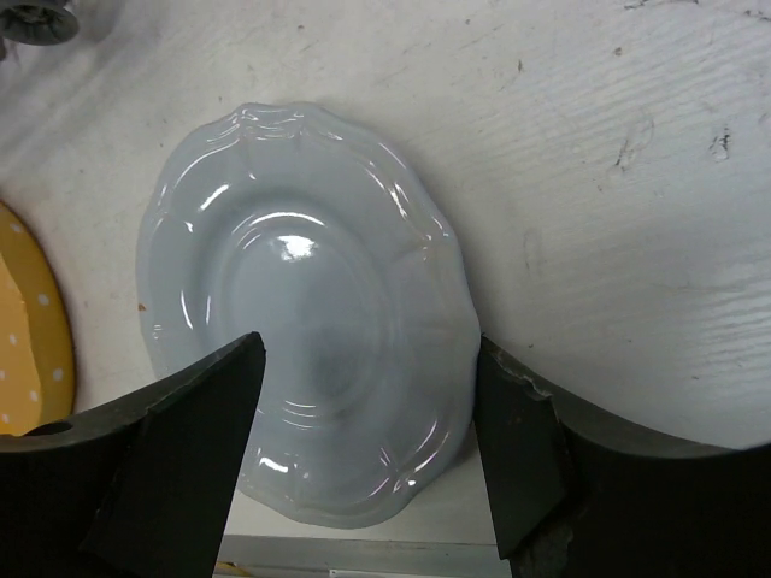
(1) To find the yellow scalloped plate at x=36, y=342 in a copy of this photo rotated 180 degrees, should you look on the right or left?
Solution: right
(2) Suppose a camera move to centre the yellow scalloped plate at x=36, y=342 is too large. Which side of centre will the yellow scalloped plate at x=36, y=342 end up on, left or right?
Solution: right
